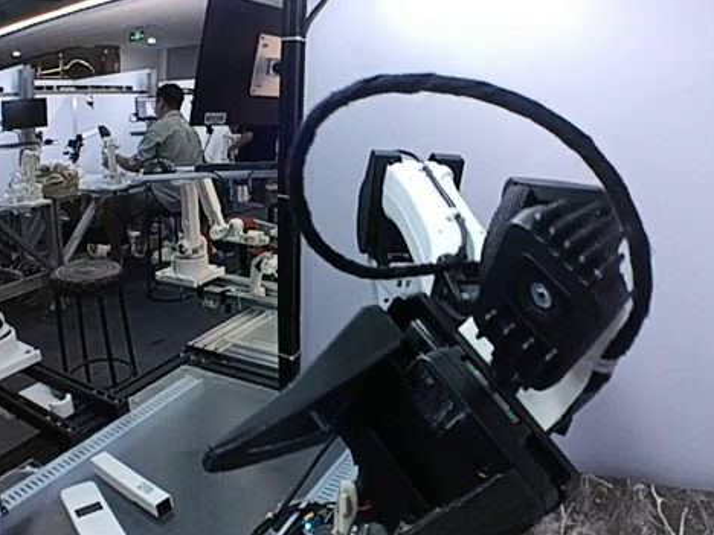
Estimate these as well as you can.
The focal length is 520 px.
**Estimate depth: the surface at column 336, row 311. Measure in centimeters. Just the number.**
87

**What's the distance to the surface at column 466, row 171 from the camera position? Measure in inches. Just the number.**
29

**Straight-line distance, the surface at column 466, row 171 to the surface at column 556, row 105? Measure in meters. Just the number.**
0.16

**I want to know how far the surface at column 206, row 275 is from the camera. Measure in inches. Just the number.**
56

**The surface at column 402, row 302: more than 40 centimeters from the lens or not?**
No

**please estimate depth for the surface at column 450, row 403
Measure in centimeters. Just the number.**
18

